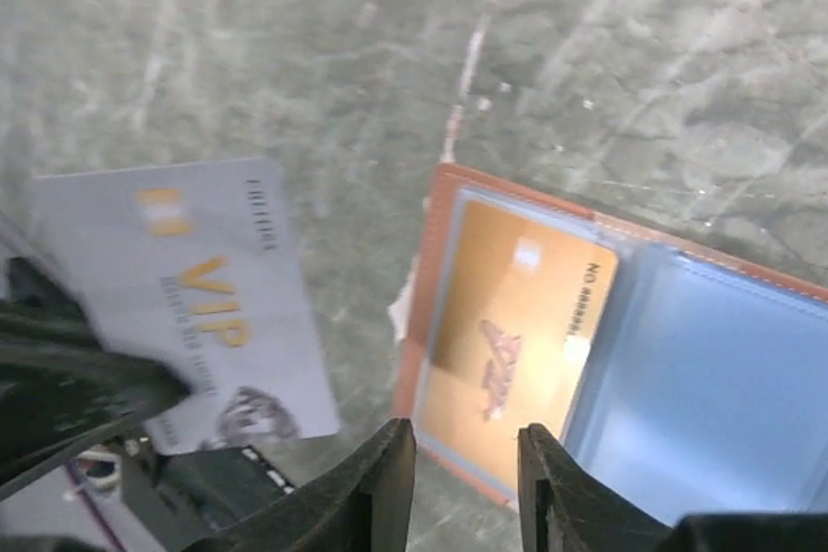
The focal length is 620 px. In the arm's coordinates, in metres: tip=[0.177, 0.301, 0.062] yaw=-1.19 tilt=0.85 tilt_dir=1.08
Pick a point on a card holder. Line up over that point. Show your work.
Card holder: pixel (738, 393)
Where the gripper would land: (566, 384)
Gap right in the image ≈ 0.049 m
Gap up in the image ≈ 0.007 m
Image right, in the arm's axes = (cos(yaw), sin(yaw)) = (cos(-1.19), sin(-1.19)) = (0.372, -0.928)
Image up, in the arm's axes = (-sin(yaw), cos(yaw)) = (0.928, 0.372)
Move = gap right × image right + gap up × image up = 0.049 × (0.372, -0.928) + 0.007 × (0.928, 0.372) = (0.025, -0.043) m
Target = tip + move = (0.177, 0.301) + (0.025, -0.043) = (0.202, 0.258) m
Length of the move = √(0.025² + (-0.043)²) = 0.050 m
Lined up before moving (within 0.02 m)? 0.050 ≥ 0.02, so no
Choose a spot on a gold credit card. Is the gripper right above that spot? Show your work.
Gold credit card: pixel (530, 284)
Where the gripper would land: (566, 384)
Gap right in the image ≈ -0.013 m
Gap up in the image ≈ 0.029 m
Image right, in the arm's axes = (cos(yaw), sin(yaw)) = (cos(-1.19), sin(-1.19)) = (0.372, -0.928)
Image up, in the arm's axes = (-sin(yaw), cos(yaw)) = (0.928, 0.372)
Move = gap right × image right + gap up × image up = -0.013 × (0.372, -0.928) + 0.029 × (0.928, 0.372) = (0.022, 0.023) m
Target = tip + move = (0.177, 0.301) + (0.022, 0.023) = (0.199, 0.324) m
Length of the move = √(0.022² + 0.023²) = 0.032 m
Lined up (within 0.02 m)? 0.032 ≥ 0.02, so no
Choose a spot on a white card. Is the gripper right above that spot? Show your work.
White card: pixel (176, 258)
Where the gripper would land: (566, 384)
Gap right in the image ≈ -0.063 m
Gap up in the image ≈ 0.040 m
Image right, in the arm's axes = (cos(yaw), sin(yaw)) = (cos(-1.19), sin(-1.19)) = (0.372, -0.928)
Image up, in the arm's axes = (-sin(yaw), cos(yaw)) = (0.928, 0.372)
Move = gap right × image right + gap up × image up = -0.063 × (0.372, -0.928) + 0.040 × (0.928, 0.372) = (0.014, 0.073) m
Target = tip + move = (0.177, 0.301) + (0.014, 0.073) = (0.191, 0.374) m
Length of the move = √(0.014² + 0.073²) = 0.074 m
Lined up (within 0.02 m)? 0.074 ≥ 0.02, so no
